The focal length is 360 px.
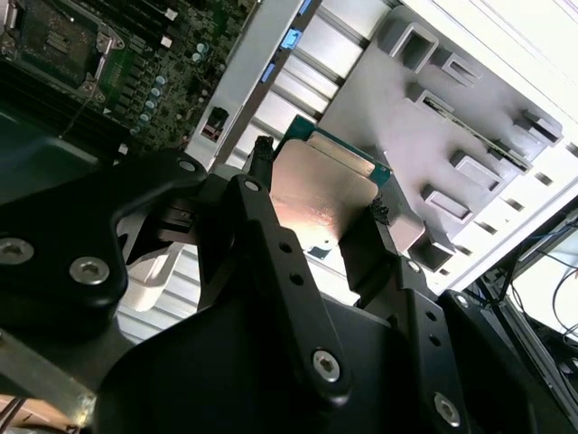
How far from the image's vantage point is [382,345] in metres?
0.083

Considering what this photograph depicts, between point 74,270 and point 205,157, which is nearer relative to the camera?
point 74,270

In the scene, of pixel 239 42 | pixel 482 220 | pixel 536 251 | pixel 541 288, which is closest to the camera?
pixel 239 42

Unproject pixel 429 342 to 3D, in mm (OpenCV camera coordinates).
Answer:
(33, 30, 83)

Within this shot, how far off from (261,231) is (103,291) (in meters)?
0.038

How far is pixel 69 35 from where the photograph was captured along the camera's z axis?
12.30 inches

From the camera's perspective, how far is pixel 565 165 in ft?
1.272

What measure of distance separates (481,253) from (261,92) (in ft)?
1.111

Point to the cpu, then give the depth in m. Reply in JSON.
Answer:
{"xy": [321, 194], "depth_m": 0.144}

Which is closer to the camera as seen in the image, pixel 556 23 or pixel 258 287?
pixel 258 287

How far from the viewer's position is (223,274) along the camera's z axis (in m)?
0.096

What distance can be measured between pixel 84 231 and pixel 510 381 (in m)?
0.102

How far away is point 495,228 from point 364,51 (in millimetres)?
267

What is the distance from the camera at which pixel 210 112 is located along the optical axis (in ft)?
0.649

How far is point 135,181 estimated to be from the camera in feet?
0.297

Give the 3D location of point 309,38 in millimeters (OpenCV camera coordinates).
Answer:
(20, -164, 330)

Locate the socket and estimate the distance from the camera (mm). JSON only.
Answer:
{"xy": [53, 41], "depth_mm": 315}

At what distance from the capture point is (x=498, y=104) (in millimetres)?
349

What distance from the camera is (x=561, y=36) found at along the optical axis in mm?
321
